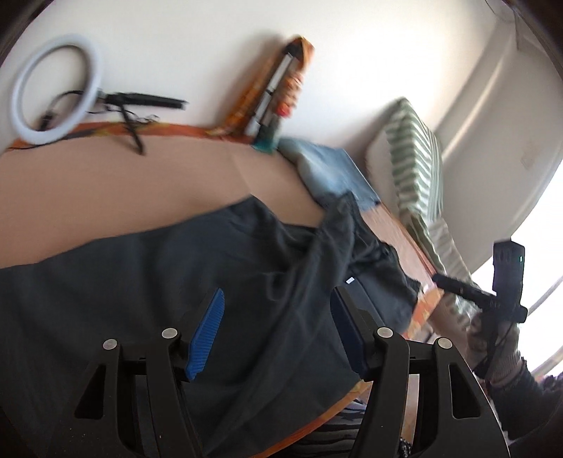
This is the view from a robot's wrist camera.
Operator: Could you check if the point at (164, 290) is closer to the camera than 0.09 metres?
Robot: nope
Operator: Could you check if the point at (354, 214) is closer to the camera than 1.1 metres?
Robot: yep
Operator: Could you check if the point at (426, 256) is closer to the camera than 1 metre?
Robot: yep
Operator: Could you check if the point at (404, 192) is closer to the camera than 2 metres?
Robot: yep
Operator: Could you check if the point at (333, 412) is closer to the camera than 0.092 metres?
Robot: nope
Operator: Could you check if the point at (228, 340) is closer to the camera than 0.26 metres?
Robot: yep
